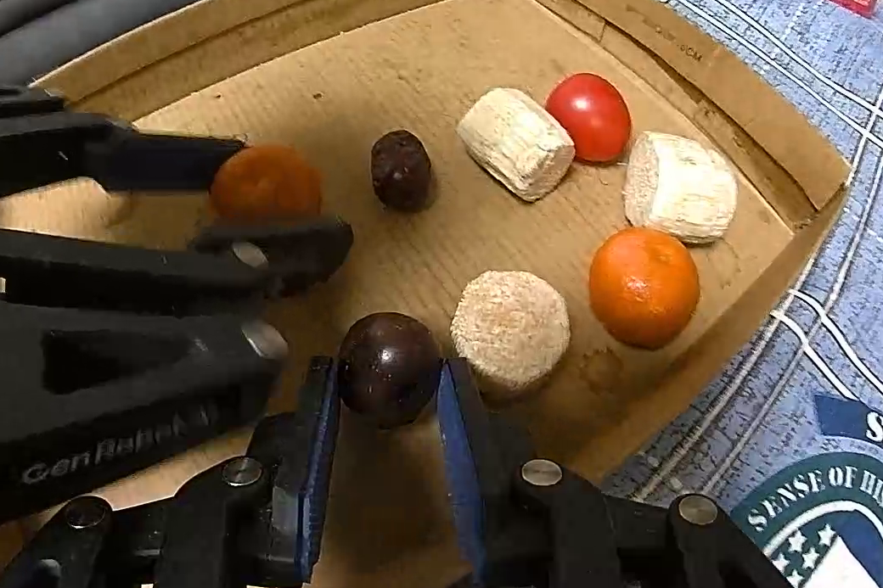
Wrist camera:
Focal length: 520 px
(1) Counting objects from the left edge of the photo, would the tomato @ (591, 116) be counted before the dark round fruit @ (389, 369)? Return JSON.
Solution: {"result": "no"}
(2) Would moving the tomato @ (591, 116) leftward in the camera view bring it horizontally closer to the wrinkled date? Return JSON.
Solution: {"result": "yes"}
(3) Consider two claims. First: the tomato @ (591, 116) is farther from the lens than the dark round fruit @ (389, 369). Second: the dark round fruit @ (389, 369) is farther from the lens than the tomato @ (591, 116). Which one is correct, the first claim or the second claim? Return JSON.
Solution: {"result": "the first claim"}
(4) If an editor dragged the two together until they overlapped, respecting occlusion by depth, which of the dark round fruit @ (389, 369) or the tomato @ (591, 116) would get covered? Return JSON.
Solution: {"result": "the tomato"}
